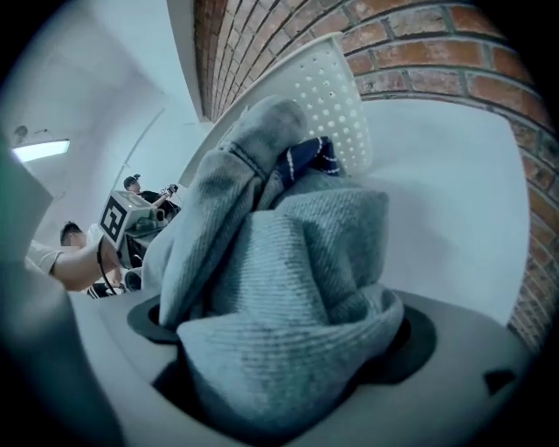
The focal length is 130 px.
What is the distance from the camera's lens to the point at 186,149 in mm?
1904

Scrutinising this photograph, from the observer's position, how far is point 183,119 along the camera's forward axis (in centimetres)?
161.9

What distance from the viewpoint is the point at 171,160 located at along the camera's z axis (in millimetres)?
1869

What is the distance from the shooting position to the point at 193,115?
4.938ft

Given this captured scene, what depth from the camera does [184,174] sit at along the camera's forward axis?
0.894 feet

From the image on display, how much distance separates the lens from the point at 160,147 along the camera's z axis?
66.16 inches

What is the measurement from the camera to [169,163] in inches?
73.78
